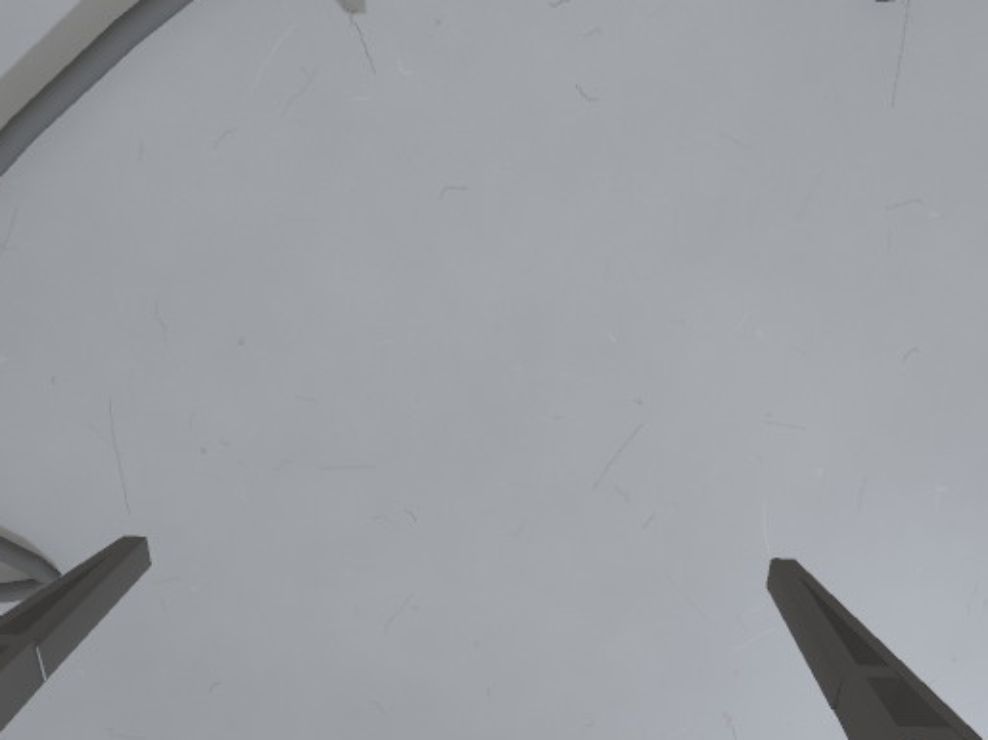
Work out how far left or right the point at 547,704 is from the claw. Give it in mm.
right: 17
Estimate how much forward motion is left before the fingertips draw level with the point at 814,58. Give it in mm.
68
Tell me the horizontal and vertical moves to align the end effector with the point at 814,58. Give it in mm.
right: 69 and up: 80
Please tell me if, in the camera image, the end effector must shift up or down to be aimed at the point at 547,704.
down
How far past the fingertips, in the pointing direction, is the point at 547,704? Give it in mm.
64
